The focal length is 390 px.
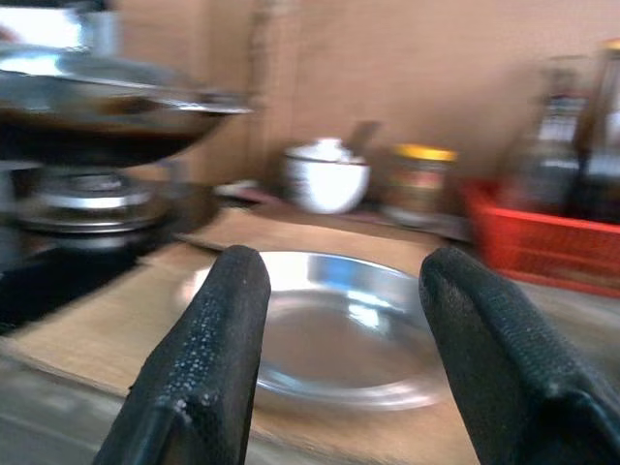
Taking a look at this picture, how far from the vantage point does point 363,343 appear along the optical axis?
26.5 centimetres

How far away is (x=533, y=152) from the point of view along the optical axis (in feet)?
1.453

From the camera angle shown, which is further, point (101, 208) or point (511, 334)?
point (101, 208)

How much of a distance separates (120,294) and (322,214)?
1.123 feet

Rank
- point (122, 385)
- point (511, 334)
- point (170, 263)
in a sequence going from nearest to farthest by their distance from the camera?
point (511, 334) < point (122, 385) < point (170, 263)

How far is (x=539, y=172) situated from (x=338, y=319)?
311mm

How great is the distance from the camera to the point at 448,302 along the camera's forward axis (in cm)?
8.5

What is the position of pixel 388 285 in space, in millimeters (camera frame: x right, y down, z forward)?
(61, 45, 303)

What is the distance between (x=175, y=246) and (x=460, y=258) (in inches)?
14.07

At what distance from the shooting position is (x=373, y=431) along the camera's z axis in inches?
7.56

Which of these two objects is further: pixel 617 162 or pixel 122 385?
pixel 617 162

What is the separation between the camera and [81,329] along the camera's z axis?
0.248 m

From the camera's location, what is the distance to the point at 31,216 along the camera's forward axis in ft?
1.412

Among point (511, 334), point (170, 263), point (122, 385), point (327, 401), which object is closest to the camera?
point (511, 334)

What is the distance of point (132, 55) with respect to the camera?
0.698 m

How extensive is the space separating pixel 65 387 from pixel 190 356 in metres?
0.199

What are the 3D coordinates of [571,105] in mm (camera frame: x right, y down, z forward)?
(300, -140, 448)

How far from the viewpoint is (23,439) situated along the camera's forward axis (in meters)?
0.193

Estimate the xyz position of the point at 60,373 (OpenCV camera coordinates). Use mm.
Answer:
(-136, 80, 213)

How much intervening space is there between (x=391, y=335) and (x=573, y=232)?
0.875 feet

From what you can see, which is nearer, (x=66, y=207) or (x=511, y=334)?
(x=511, y=334)

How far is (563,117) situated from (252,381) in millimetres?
496

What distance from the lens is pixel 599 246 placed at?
0.408 m
